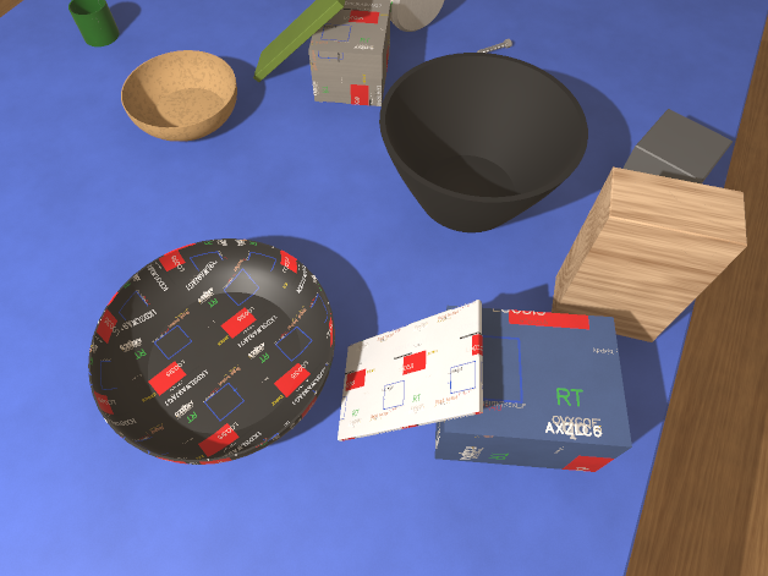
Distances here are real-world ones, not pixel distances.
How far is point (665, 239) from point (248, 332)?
approximately 11.2 inches
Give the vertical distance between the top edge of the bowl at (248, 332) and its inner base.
approximately 1.3 inches
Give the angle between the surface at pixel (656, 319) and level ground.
approximately 90°
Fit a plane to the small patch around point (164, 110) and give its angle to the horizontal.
approximately 0°
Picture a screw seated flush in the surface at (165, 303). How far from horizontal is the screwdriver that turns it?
approximately 58°
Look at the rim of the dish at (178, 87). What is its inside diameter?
approximately 4.0 inches
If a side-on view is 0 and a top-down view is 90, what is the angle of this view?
approximately 60°
